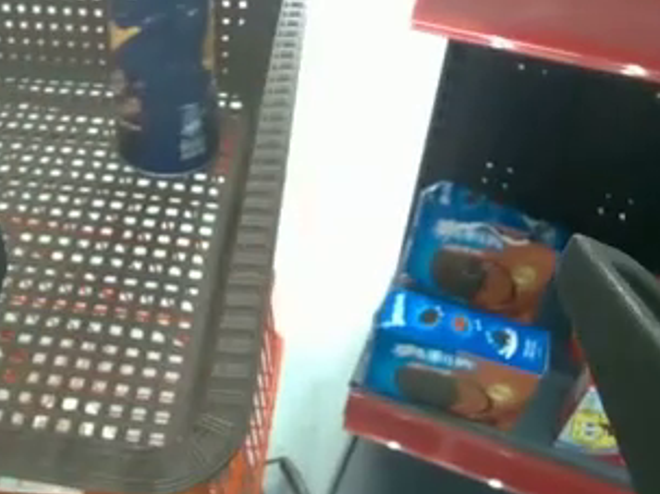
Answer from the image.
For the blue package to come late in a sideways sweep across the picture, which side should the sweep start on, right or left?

Left

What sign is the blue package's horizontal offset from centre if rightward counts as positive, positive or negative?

Positive

